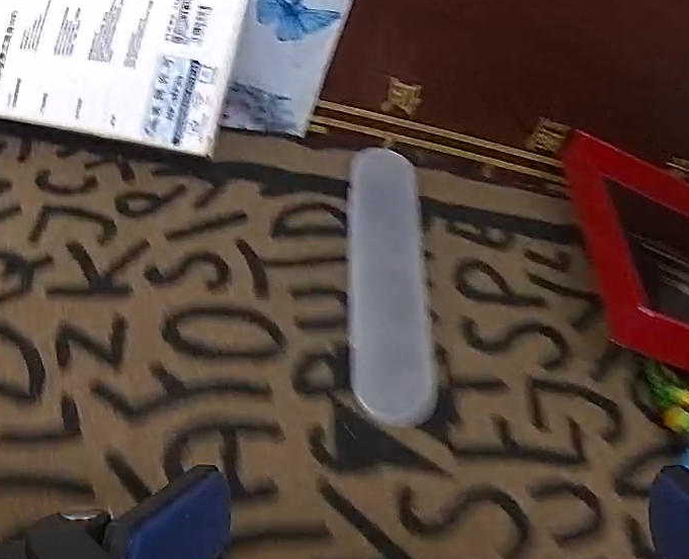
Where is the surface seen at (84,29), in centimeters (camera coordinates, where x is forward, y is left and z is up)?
(28.5, 10.9, 10.2)

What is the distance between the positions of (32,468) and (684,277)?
275 mm

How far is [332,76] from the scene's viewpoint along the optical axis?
0.342m

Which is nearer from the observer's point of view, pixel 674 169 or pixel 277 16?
pixel 277 16

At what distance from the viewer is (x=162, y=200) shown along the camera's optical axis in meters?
0.296

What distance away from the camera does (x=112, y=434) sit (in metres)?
0.218

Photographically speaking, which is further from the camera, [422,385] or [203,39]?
[203,39]

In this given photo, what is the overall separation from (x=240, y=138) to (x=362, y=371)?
0.463 ft

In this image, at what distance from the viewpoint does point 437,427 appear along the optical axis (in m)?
0.248

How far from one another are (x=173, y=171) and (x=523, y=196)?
162 mm

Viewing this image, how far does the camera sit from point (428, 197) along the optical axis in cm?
33.1

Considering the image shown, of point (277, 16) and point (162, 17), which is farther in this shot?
point (277, 16)

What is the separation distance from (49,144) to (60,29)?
0.165 ft

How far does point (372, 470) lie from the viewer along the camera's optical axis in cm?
23.0

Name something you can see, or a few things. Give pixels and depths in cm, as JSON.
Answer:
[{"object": "frosted case", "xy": [388, 285], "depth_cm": 27.7}]

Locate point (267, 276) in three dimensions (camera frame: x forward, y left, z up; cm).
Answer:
(28.0, 2.9, 0.1)

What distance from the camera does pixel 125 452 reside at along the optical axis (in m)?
0.215

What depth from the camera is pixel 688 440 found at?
25.1cm
